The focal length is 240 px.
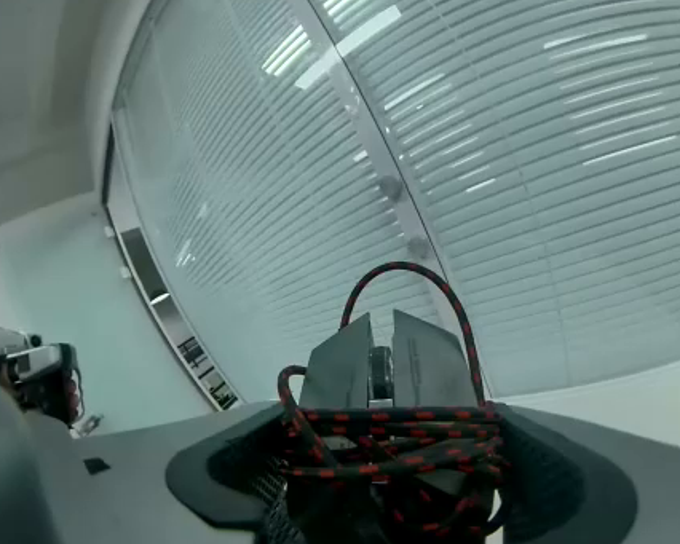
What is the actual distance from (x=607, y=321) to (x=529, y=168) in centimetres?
31.3

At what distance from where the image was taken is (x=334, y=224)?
511 millimetres

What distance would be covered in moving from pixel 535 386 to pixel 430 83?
0.609m

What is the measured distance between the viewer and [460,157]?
33.3cm

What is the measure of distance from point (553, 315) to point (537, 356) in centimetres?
9.7

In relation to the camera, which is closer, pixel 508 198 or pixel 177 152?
pixel 508 198

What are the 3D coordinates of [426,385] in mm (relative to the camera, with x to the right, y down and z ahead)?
(36, 49, 92)

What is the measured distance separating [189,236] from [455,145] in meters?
0.925

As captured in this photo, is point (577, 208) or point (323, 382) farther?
point (577, 208)

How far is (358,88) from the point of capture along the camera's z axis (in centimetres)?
37.3

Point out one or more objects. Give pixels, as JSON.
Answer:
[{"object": "dark grey angular computer mouse", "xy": [388, 353]}]

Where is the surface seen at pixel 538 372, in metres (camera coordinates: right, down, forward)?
(0.391, 0.204, 0.357)

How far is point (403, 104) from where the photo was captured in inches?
13.66

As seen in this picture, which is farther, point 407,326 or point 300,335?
point 300,335

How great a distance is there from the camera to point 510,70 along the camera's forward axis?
0.246m

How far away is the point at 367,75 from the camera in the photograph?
36.0 cm

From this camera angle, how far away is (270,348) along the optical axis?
77.1 cm

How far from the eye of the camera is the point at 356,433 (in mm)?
79
